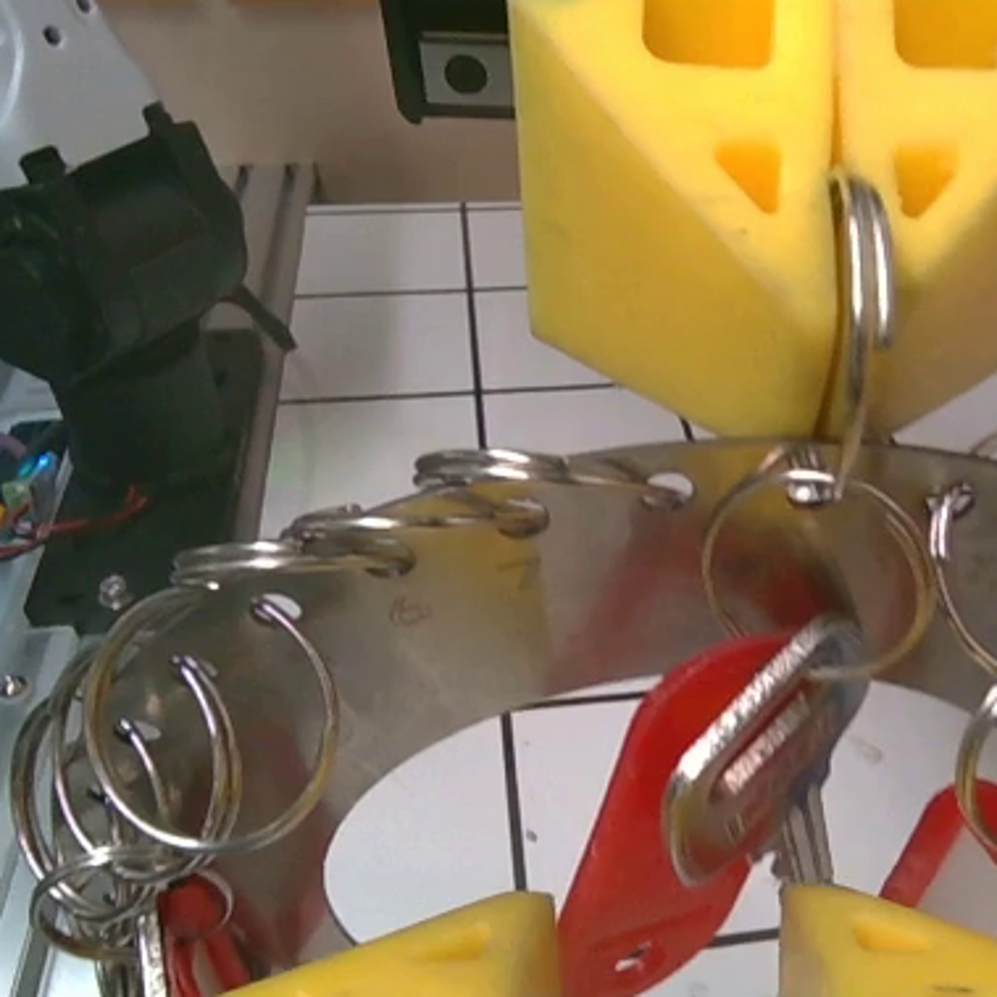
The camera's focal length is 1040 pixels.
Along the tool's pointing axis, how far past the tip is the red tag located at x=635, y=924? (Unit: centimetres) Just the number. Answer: 0.6
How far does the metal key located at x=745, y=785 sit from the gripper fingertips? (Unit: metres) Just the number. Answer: 0.016
